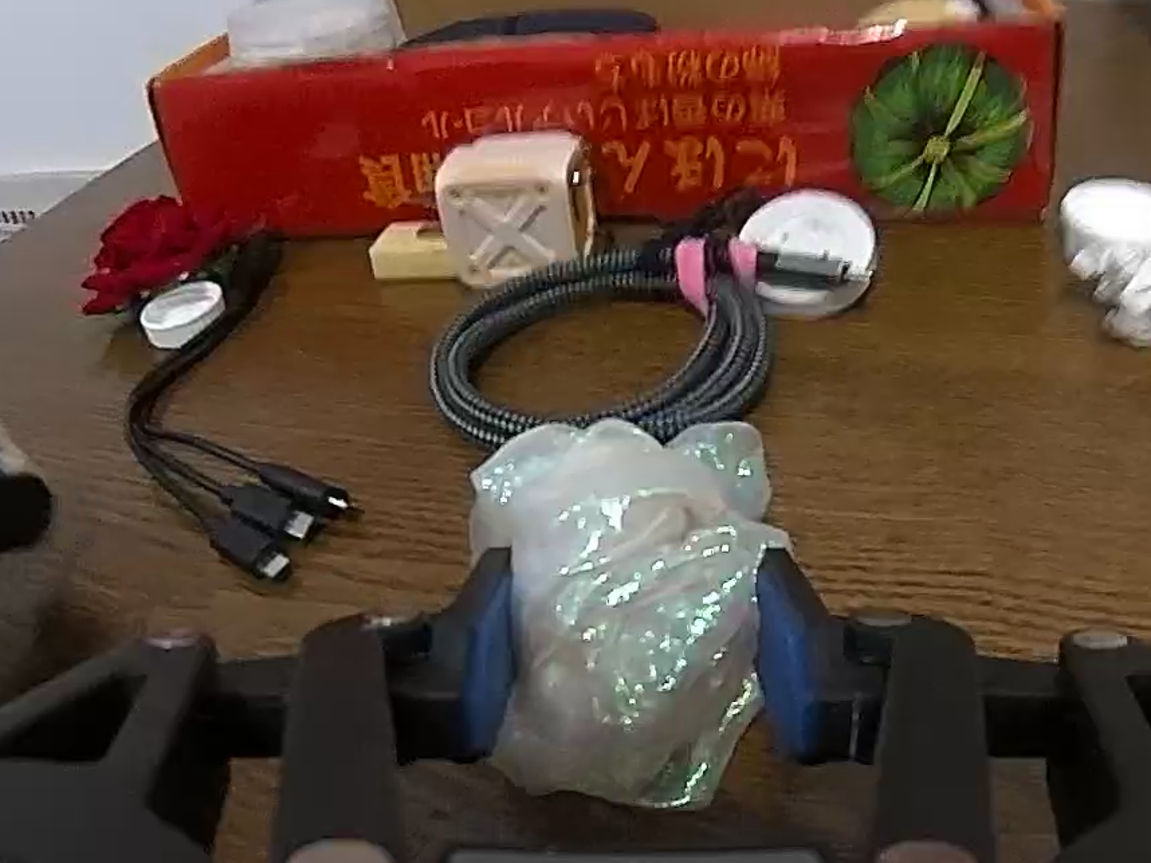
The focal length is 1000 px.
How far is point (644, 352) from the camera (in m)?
0.273
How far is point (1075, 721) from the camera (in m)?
0.079
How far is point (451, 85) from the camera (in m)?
0.315
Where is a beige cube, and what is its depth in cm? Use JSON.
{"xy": [514, 210], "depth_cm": 29.8}
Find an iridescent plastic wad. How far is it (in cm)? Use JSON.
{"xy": [628, 619], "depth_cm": 11.9}
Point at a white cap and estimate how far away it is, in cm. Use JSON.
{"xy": [185, 310], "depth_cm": 30.8}
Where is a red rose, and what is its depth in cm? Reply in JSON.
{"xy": [152, 236], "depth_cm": 31.5}
